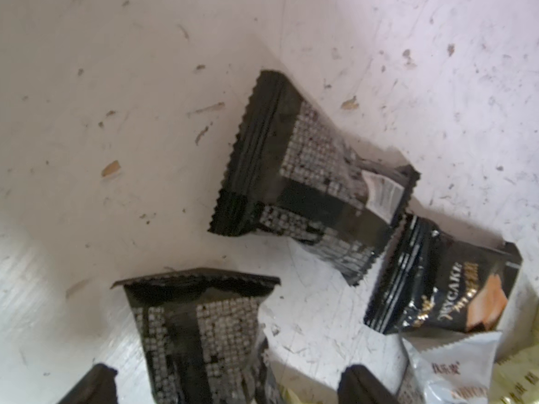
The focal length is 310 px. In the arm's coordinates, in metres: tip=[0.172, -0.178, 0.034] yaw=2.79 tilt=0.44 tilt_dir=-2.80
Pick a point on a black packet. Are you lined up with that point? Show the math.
Black packet: at (301, 190)
Going straight down, the gripper lands at: (231, 379)
Error right in the image ≈ 0.025 m
Error up in the image ≈ 0.054 m
Image right, in the arm's axes = (cos(yaw), sin(yaw)) = (cos(2.79), sin(2.79)) = (-0.939, 0.344)
Image up, in the arm's axes = (-sin(yaw), cos(yaw)) = (-0.344, -0.939)
Move = error right · image right + error up · image up = 0.025 · (-0.939, 0.344) + 0.054 · (-0.344, -0.939) = (-0.042, -0.042) m
Target = tip + move = (0.172, -0.178) + (-0.042, -0.042) = (0.130, -0.220) m
Distance to move = √((-0.042)² + (-0.042)²) = 0.059 m
Lined up (within 0.02 m)? 0.059 ≥ 0.02, so no
